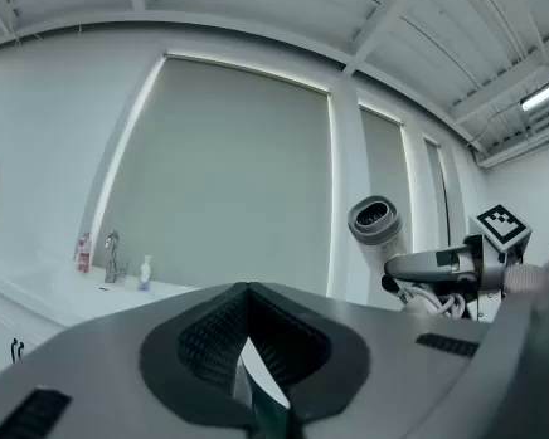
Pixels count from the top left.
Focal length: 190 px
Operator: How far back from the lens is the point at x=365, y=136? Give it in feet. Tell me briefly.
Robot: In camera coordinates, the point at x=365, y=136 has a depth of 5.5 ft.
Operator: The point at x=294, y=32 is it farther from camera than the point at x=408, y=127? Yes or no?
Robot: no
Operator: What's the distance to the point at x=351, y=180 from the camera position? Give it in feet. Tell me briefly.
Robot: The distance between the lens and the point at x=351, y=180 is 4.4 ft.
